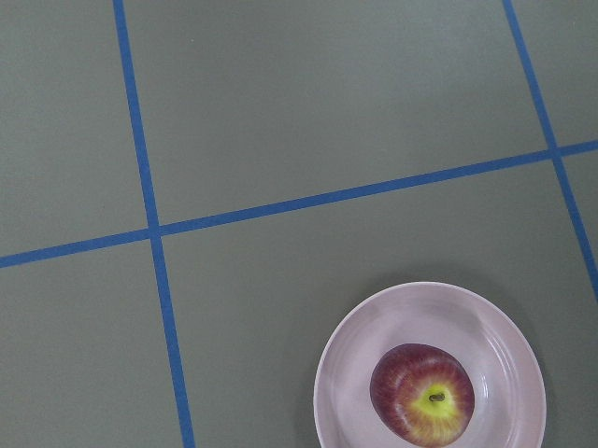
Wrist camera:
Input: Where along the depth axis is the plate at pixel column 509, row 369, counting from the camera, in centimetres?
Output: approximately 38 centimetres
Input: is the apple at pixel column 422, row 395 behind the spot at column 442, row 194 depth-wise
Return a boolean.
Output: false
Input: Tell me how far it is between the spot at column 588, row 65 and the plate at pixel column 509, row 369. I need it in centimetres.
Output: approximately 32 centimetres
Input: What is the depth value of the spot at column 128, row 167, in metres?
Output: approximately 0.41 metres
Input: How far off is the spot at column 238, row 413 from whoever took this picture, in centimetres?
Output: approximately 38 centimetres
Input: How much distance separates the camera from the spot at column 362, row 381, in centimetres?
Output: approximately 38 centimetres
